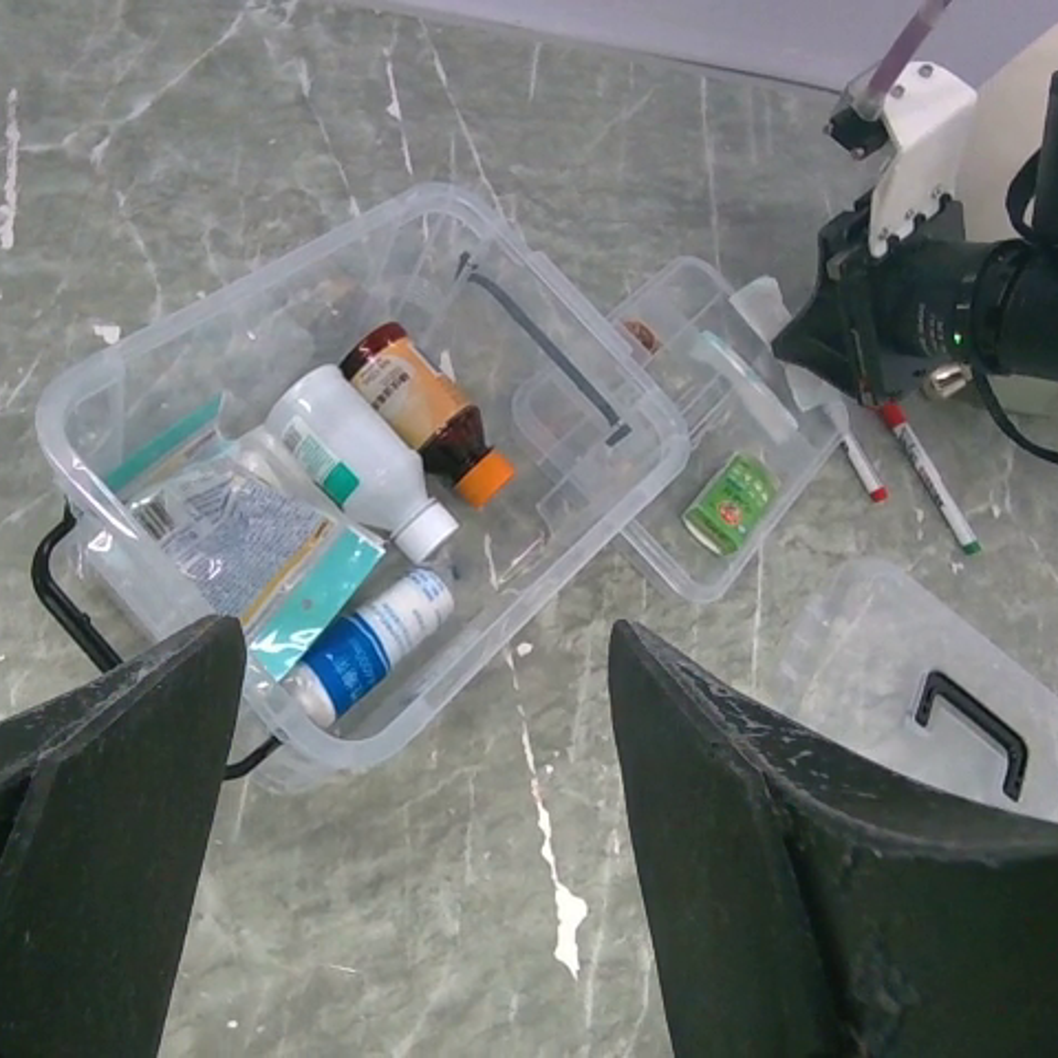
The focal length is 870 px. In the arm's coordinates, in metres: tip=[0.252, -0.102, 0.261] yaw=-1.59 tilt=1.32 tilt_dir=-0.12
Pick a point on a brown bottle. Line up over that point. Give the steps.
Brown bottle: at (424, 406)
Where the gripper would land: (309, 768)
Gap right in the image ≈ 0.055 m
Gap up in the image ≈ 0.189 m
Image right, in the arm's axes = (cos(yaw), sin(yaw)) = (cos(-1.59), sin(-1.59)) = (-0.019, -1.000)
Image up, in the arm's axes = (-sin(yaw), cos(yaw)) = (1.000, -0.019)
Move = gap right × image right + gap up × image up = 0.055 × (-0.019, -1.000) + 0.189 × (1.000, -0.019) = (0.188, -0.059) m
Target = tip + move = (0.252, -0.102) + (0.188, -0.059) = (0.440, -0.161) m
Length of the move = √(0.188² + (-0.059)²) = 0.197 m
Lined up already (within 0.02 m)? 0.197 ≥ 0.02, so no
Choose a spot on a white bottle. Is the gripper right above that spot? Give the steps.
White bottle: at (364, 468)
Where the gripper would land: (309, 768)
Gap right in the image ≈ 0.028 m
Gap up in the image ≈ 0.150 m
Image right, in the arm's axes = (cos(yaw), sin(yaw)) = (cos(-1.59), sin(-1.59)) = (-0.019, -1.000)
Image up, in the arm's axes = (-sin(yaw), cos(yaw)) = (1.000, -0.019)
Move = gap right × image right + gap up × image up = 0.028 × (-0.019, -1.000) + 0.150 × (1.000, -0.019) = (0.149, -0.031) m
Target = tip + move = (0.252, -0.102) + (0.149, -0.031) = (0.401, -0.133) m
Length of the move = √(0.149² + (-0.031)²) = 0.152 m
Lined up (within 0.02 m)? 0.152 ≥ 0.02, so no
